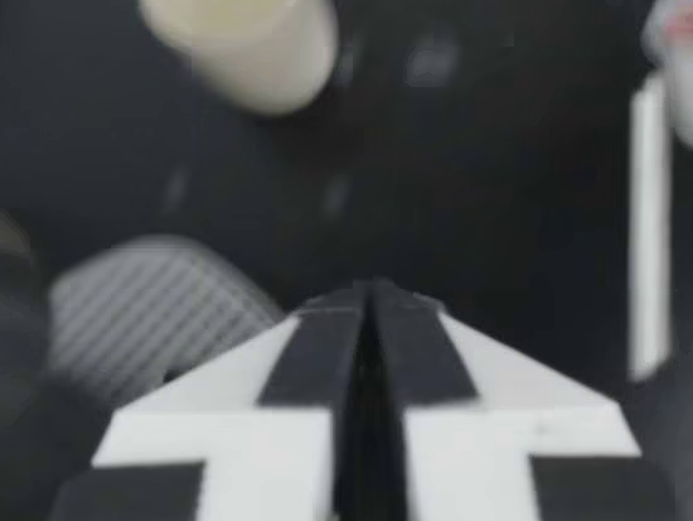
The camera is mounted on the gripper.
I want to know how far pixel (626,97) is from the camera.
=> Approximately 37.5 centimeters.
Give me the depth of pixel (673,336).
=> Approximately 34.8 centimeters.
depth from camera for pixel (645,38)
=> Approximately 37.9 centimeters.
Pixel (626,97) is how far from pixel (673,336)?
=> Approximately 11.4 centimeters.
